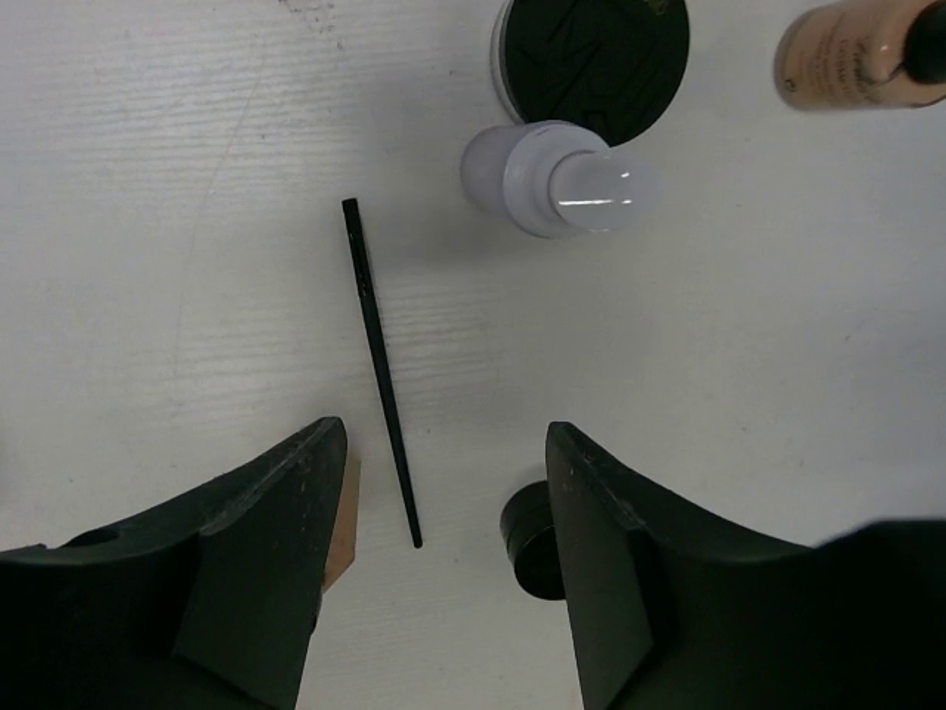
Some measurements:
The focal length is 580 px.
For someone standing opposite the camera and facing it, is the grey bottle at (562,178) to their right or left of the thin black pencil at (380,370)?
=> left
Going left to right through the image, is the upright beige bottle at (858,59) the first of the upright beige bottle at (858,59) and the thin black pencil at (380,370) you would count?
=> no
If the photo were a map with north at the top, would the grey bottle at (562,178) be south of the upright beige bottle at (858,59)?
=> yes
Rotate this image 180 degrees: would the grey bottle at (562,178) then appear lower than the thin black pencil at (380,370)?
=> yes
